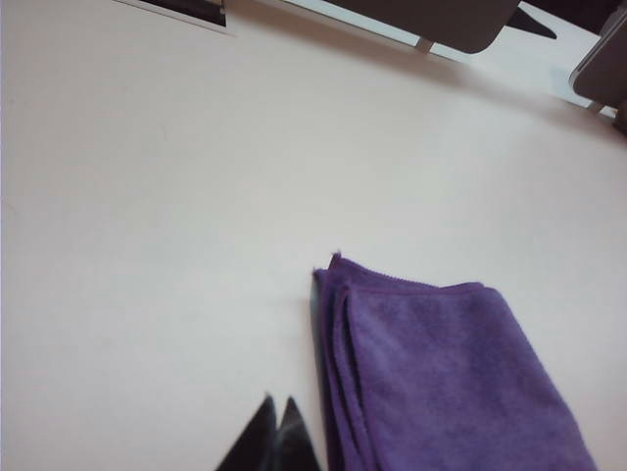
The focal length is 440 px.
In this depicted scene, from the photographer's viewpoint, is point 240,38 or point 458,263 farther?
point 240,38

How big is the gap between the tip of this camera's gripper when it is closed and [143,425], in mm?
134

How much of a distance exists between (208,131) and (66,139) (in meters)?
0.10

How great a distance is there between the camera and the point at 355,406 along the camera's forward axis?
0.23 meters

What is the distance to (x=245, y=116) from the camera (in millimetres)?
395

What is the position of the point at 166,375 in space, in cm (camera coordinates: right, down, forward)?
(-7.6, 6.7, 21.8)

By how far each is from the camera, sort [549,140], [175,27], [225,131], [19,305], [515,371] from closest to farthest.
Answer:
1. [19,305]
2. [515,371]
3. [225,131]
4. [175,27]
5. [549,140]

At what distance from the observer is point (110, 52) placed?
380mm

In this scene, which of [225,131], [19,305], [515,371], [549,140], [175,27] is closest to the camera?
[19,305]

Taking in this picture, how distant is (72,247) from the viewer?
24.4 centimetres

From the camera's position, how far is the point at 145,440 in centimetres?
19.6

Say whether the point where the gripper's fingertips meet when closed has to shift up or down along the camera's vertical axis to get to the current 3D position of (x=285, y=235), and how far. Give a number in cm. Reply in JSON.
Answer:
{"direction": "up", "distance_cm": 3.9}

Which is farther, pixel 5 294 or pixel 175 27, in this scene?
pixel 175 27

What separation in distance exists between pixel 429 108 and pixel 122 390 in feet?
1.59

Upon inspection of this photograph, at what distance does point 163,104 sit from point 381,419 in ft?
0.94

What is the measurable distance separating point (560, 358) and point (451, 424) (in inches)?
5.74

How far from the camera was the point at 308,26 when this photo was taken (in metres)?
0.59

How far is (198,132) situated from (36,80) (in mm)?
116

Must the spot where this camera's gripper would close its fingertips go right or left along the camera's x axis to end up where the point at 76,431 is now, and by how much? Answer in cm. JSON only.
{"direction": "left", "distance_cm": 9.4}

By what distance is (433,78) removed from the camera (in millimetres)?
645

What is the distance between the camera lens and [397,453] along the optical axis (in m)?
0.22

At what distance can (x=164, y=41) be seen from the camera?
0.42 meters

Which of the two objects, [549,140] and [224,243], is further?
[549,140]

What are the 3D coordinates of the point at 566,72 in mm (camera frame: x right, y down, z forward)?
(543, -365, 992)

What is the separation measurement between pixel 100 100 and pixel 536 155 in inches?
20.57

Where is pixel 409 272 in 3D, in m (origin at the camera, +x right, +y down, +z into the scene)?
(0.066, 0.027, 0.339)

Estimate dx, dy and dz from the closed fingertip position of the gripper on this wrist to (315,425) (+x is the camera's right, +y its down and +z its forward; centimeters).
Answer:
(0.6, 5.9, 13.5)
